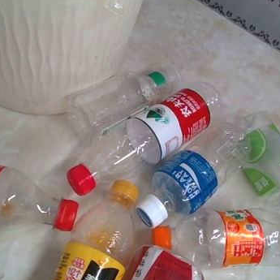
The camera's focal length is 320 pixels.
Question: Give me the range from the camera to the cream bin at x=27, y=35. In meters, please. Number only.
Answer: 0.290

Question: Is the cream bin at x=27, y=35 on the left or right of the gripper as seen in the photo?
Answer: left

